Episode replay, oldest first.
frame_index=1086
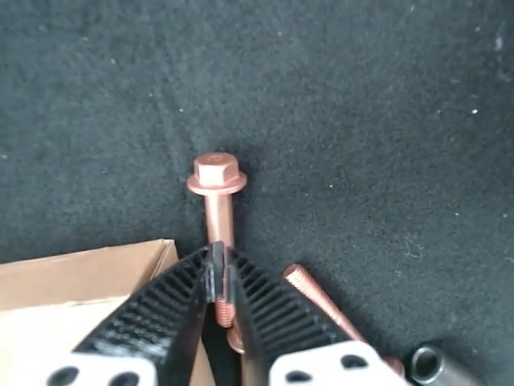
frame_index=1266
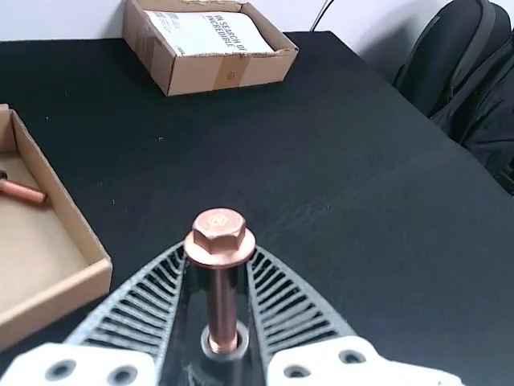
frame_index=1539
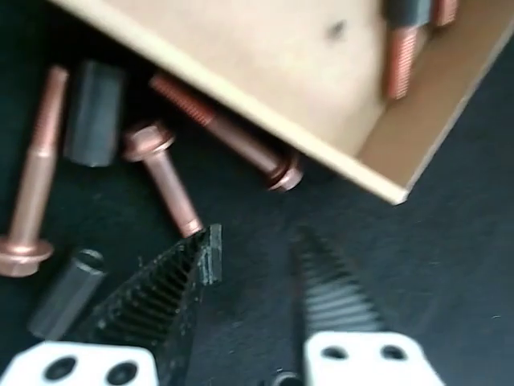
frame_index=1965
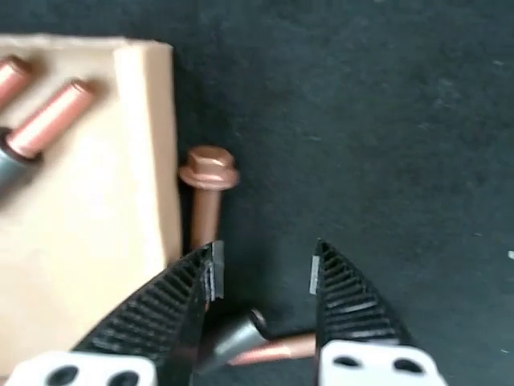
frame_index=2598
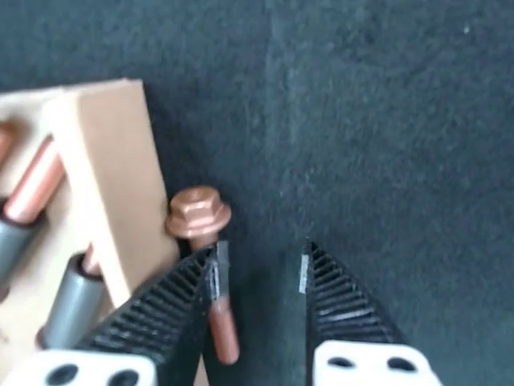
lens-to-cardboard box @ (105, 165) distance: 105 mm
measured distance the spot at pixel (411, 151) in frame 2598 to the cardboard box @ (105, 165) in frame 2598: 97 mm
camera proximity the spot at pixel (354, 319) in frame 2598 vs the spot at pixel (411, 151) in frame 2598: The spot at pixel (354, 319) in frame 2598
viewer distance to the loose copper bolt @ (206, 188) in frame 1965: 138 mm
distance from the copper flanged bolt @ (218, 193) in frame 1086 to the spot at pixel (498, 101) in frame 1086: 106 mm
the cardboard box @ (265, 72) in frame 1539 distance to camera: 144 mm
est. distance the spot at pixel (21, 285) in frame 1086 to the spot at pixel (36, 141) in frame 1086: 61 mm
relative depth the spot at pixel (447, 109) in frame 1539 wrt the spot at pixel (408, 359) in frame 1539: 75 mm
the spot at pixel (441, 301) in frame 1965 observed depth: 167 mm
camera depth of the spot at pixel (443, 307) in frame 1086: 168 mm
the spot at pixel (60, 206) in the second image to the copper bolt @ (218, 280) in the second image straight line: 190 mm
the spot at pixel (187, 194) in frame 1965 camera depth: 152 mm
